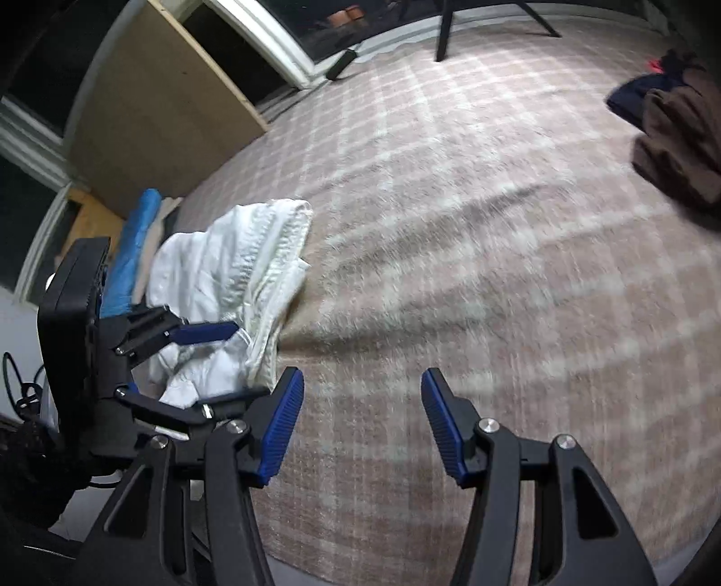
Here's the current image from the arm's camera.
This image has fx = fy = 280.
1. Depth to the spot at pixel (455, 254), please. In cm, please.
About 15.9cm.
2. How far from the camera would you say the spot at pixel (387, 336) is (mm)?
I'd say 164mm.
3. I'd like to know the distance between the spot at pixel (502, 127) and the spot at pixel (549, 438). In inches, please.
Around 8.8in.
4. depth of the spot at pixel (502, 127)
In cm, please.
About 17.3cm from the camera.
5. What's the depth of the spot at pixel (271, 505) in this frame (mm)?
That's 159mm.
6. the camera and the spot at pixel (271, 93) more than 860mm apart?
no
